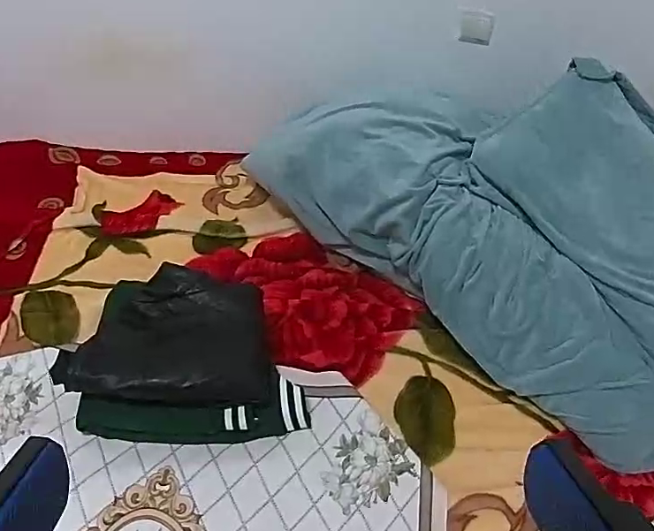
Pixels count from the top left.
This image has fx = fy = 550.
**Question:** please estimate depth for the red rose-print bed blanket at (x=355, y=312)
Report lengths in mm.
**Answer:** 1061

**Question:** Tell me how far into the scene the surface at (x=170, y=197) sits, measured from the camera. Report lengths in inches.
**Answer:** 49.7

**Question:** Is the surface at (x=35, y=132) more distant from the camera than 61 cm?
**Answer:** Yes

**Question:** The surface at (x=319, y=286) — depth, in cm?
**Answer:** 110.5

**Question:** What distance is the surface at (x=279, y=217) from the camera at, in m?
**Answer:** 1.262

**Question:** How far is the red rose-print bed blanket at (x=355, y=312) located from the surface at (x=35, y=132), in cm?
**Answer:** 99.8

